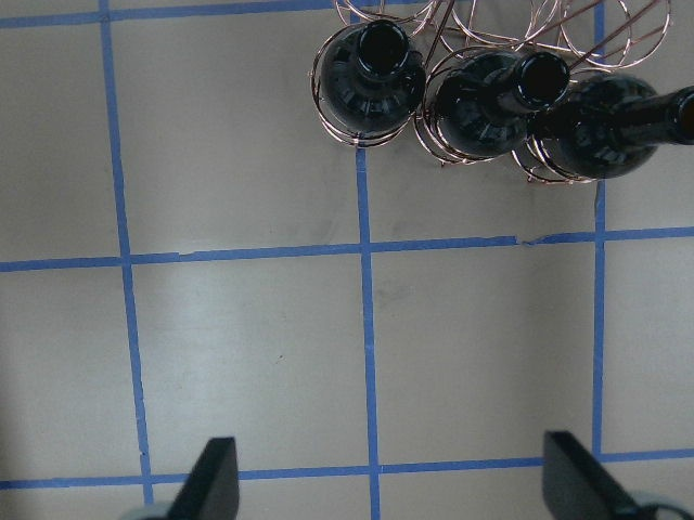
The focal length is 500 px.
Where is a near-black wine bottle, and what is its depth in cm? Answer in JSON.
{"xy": [611, 124], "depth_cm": 31.3}
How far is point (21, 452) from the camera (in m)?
0.53
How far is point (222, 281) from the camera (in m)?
0.51
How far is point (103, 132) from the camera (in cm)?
49.2
